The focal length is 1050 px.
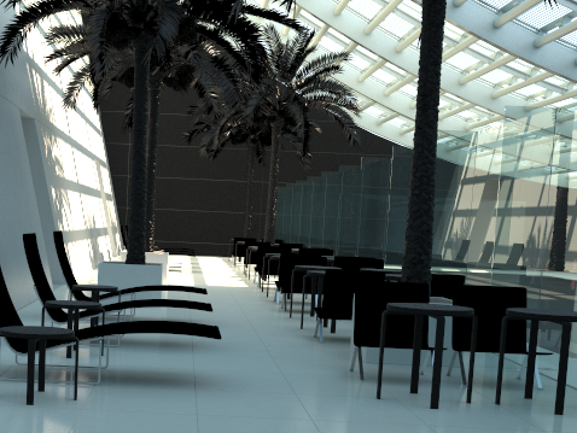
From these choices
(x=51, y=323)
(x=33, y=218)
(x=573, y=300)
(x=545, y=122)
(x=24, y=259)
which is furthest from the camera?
(x=33, y=218)

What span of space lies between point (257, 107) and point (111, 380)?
21.8 meters

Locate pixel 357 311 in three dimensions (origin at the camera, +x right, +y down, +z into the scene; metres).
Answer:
(0.66, 0.92, 10.14)

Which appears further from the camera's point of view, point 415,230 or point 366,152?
point 366,152

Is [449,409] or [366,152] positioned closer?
[449,409]

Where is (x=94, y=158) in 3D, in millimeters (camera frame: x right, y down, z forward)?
(-6317, -1884, 34342)

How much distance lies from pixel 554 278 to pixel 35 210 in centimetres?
1031

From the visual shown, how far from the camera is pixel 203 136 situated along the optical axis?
41.5 m

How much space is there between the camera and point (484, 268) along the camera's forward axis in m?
13.1

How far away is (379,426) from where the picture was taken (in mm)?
7366

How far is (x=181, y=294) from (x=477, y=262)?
734 centimetres

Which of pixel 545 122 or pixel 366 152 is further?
pixel 366 152

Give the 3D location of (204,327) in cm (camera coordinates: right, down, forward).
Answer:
(-73, 97, 914)

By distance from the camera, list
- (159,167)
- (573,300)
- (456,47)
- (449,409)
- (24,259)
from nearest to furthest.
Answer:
(449,409) → (573,300) → (24,259) → (456,47) → (159,167)

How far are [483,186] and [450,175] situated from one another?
568 millimetres

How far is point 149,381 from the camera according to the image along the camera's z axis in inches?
344

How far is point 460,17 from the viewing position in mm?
23363

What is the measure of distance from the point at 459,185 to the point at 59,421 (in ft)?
26.7

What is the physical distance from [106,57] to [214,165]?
2075 cm

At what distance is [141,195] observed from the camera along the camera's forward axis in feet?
55.2

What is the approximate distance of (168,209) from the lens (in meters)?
41.4

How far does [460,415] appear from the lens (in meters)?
8.03

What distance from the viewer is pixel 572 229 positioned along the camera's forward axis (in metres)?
10.3
